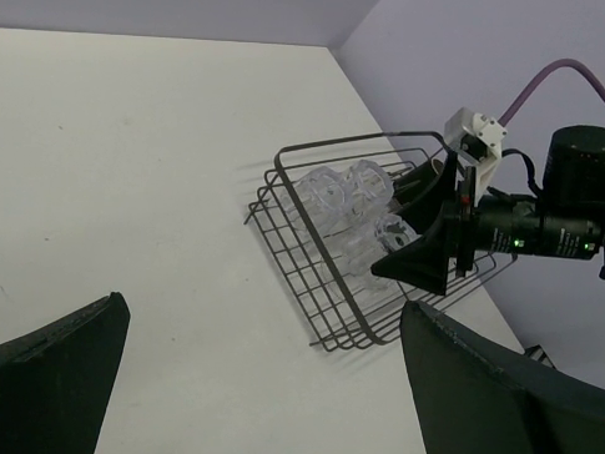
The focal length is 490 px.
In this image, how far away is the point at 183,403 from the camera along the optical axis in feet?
1.524

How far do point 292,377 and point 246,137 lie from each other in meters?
0.352

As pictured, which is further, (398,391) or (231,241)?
(398,391)

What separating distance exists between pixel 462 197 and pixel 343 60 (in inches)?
26.56

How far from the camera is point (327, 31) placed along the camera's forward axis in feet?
3.157

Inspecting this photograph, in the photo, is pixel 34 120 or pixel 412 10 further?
pixel 412 10

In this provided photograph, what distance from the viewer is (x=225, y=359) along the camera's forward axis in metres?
0.516

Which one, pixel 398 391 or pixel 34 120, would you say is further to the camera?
pixel 398 391

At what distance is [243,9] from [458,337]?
2.515 feet

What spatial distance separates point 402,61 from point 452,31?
10.7 centimetres

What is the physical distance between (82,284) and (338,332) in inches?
12.63

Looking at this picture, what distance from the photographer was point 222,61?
2.554 ft

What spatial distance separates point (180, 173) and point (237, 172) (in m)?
0.089

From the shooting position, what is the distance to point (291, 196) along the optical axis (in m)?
0.553

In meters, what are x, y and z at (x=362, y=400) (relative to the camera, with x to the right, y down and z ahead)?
(0.074, 0.216, 0.599)

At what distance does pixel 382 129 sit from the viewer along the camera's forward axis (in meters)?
1.023

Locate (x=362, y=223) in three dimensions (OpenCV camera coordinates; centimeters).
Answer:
(8.1, -0.4, 67.6)

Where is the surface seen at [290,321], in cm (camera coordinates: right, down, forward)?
(-1.6, 11.6, 59.6)

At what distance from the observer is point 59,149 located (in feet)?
1.725

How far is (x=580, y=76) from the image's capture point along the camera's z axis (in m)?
0.781

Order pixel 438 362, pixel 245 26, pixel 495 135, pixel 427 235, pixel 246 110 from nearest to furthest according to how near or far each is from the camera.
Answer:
pixel 438 362, pixel 495 135, pixel 427 235, pixel 246 110, pixel 245 26

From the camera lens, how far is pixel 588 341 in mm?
854

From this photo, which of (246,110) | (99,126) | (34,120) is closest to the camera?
(34,120)
